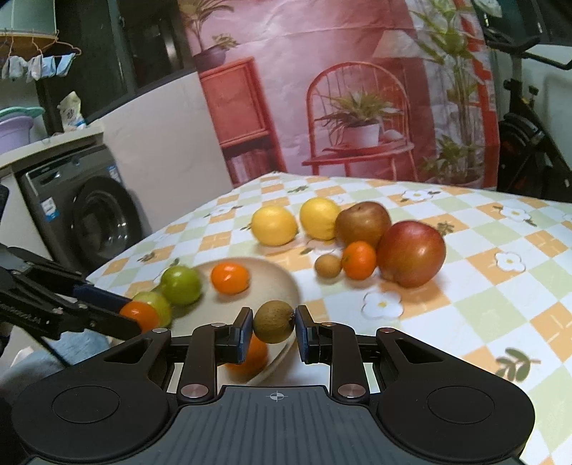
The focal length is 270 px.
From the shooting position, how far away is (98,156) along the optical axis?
42.05 inches

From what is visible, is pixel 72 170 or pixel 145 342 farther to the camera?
pixel 72 170

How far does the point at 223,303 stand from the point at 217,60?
87.8 cm

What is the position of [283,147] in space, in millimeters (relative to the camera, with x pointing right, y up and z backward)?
(33, 373, -918)

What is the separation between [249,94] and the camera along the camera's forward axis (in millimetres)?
819

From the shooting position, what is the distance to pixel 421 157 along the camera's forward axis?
3.010ft

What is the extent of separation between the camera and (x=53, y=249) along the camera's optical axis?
2.476 ft

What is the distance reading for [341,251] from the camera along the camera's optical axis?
31.7 centimetres

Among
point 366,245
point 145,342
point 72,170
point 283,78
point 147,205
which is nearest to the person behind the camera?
point 145,342

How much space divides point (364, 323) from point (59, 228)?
3.505 ft

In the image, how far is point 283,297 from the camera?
0.254m

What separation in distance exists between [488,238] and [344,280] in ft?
0.653

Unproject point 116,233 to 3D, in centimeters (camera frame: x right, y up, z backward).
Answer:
(-81.4, 8.9, -120.3)

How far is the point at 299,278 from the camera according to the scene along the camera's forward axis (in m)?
0.293

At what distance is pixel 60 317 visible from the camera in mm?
120

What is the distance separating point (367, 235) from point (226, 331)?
0.201 meters

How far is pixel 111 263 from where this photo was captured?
0.485 metres

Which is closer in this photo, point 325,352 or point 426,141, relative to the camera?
point 325,352

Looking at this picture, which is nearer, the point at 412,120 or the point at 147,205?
the point at 412,120

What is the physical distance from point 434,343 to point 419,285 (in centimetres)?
6.2

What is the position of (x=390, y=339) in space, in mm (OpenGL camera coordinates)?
(39, -30, -80)

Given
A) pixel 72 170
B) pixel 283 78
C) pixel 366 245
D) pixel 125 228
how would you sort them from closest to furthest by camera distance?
pixel 366 245
pixel 283 78
pixel 72 170
pixel 125 228

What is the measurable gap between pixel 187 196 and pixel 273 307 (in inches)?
51.02
